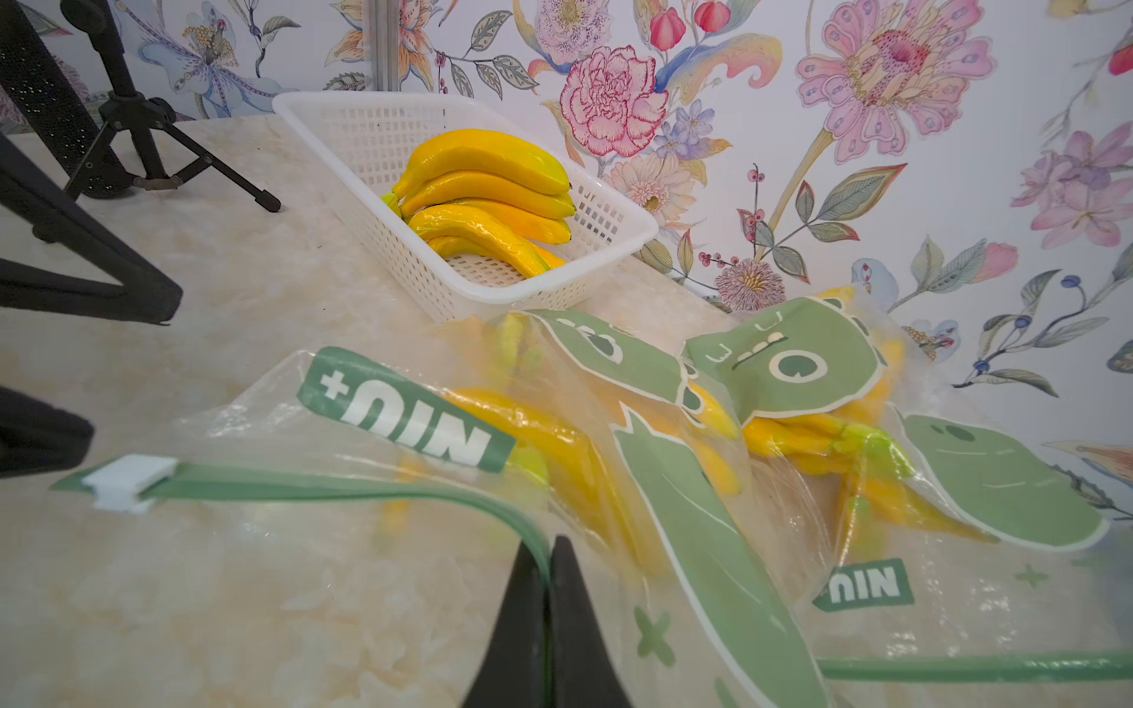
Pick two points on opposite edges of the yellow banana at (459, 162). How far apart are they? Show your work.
Physical size ~ 16.4 cm
Endpoints: (407, 164), (557, 160)
Size in pixels = sqrt((557 - 407)**2 + (164 - 160)**2) = 150 px
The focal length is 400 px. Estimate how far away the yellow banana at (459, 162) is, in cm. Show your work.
Distance from the camera = focal length * physical size / size in pixels = 400 * 16.4 / 150 = 43.7 cm
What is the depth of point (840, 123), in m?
0.433
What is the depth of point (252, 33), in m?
0.558
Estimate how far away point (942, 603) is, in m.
0.250
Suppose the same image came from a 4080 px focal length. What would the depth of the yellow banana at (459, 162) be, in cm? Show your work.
Distance from the camera = focal length * physical size / size in pixels = 4080 * 16.4 / 150 = 446.1 cm
